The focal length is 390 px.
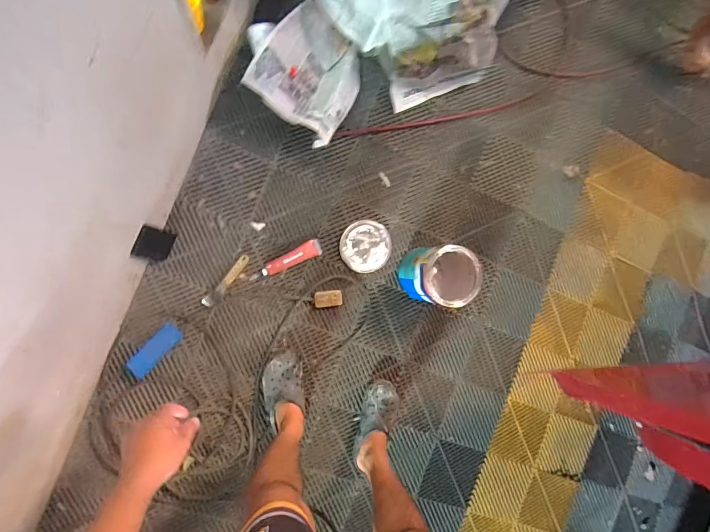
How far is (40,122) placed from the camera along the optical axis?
16.28 inches

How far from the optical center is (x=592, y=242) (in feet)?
4.218

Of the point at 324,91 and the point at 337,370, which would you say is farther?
the point at 337,370

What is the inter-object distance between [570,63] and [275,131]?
89.3 cm

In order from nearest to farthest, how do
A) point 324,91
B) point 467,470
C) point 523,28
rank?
point 324,91
point 523,28
point 467,470

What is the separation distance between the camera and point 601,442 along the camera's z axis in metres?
1.322

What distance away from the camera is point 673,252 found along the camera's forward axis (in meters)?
1.323

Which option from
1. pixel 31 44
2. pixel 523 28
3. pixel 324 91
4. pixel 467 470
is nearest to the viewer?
pixel 31 44

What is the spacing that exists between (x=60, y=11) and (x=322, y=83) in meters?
0.730

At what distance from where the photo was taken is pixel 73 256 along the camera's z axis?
0.622 metres

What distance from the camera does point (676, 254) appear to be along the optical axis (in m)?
1.324

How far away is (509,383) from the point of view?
49.38 inches

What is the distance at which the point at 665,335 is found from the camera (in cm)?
135.1

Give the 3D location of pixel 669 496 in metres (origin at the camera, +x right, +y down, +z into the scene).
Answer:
(1.066, 0.783, 1.309)

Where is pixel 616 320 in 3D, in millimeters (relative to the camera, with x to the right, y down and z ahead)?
(901, 188, 1331)

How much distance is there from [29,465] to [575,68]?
5.720 feet

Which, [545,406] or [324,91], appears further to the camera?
[545,406]

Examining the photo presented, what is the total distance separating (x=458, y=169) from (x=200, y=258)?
790 millimetres

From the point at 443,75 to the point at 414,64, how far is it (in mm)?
133

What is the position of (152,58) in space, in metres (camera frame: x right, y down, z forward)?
(-0.312, -0.320, 0.595)

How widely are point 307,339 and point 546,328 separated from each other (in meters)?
0.787

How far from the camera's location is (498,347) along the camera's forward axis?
4.088ft

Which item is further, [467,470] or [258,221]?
[467,470]
